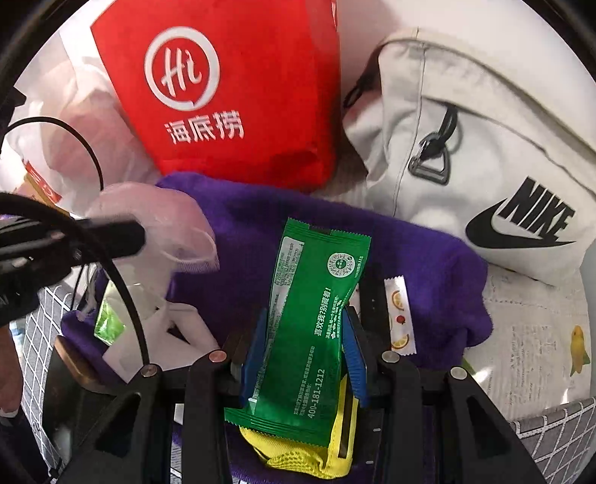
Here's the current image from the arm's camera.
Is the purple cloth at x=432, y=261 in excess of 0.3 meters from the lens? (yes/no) no
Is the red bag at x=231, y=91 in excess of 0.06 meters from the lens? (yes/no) yes
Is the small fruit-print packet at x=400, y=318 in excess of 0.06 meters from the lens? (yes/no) yes
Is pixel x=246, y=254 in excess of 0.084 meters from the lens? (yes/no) yes
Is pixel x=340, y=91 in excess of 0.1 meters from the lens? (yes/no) yes
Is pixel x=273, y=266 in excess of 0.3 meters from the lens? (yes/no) no
